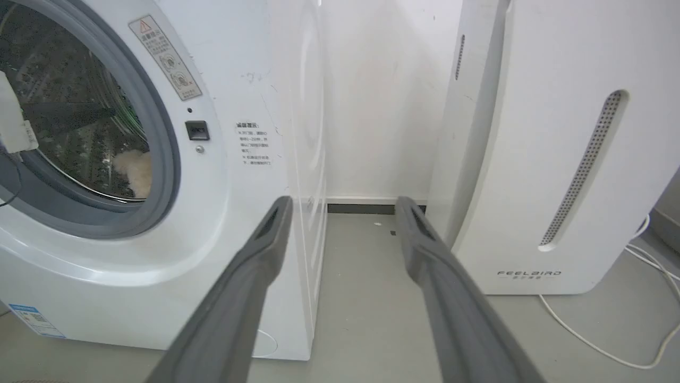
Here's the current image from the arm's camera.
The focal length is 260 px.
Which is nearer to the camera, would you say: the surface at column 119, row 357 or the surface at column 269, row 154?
The surface at column 269, row 154 sits closer.
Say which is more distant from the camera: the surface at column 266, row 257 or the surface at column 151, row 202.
I'd go with the surface at column 151, row 202.
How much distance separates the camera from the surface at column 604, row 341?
The camera is 0.551m from the surface at column 604, row 341.
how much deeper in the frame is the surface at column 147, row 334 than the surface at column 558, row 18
0.156m more distance.
